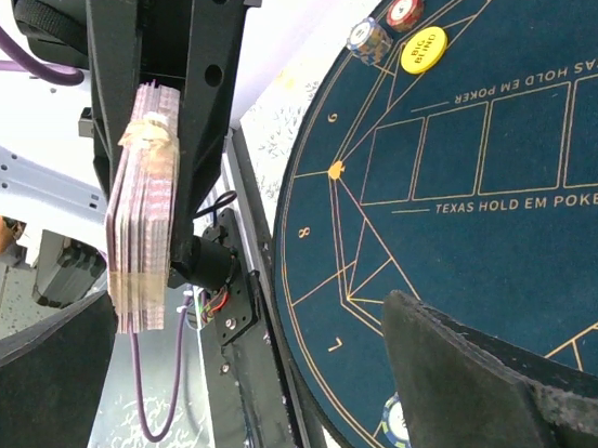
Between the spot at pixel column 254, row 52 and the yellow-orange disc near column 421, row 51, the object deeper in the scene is the spot at pixel column 254, row 52.
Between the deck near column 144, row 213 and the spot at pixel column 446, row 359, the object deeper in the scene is the deck near column 144, row 213.
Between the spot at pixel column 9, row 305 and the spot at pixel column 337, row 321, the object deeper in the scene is the spot at pixel column 9, row 305.
